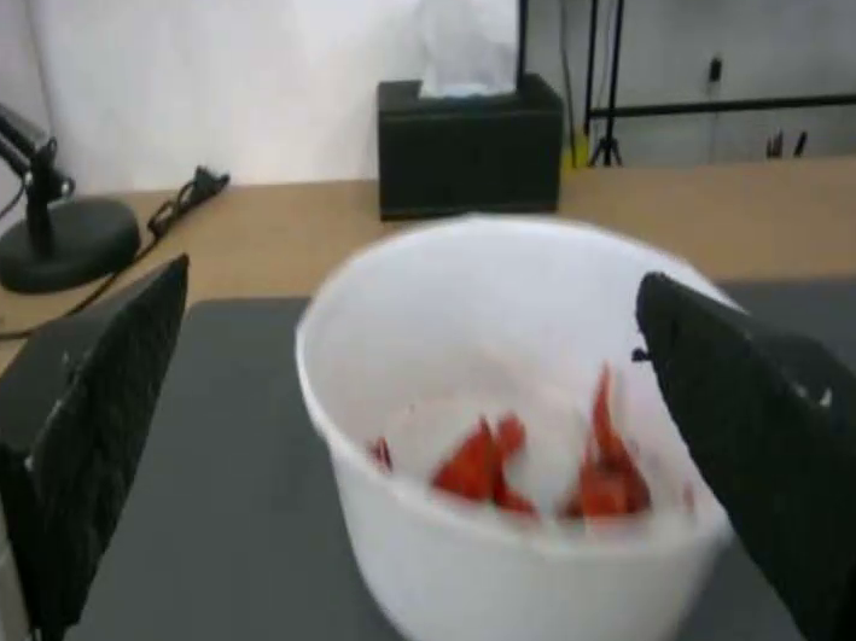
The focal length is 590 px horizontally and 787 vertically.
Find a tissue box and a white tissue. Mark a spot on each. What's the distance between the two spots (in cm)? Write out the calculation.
Tissue box: at (452, 153), depth ≈ 63.8 cm
White tissue: at (469, 11), depth ≈ 63.5 cm
Difference across the image ≈ 11.7 cm
Depth difference = 63.8 - 63.5 = 0.3 cm
Straight-line distance = sqrt(difference across the image^2 + depth difference^2) = sqrt(11.7^2 + 0.3^2) = 11.7 cm
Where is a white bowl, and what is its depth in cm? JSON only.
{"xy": [481, 310], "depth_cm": 39.2}
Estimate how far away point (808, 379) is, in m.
0.083
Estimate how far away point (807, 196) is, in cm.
64.5
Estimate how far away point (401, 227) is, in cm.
65.3
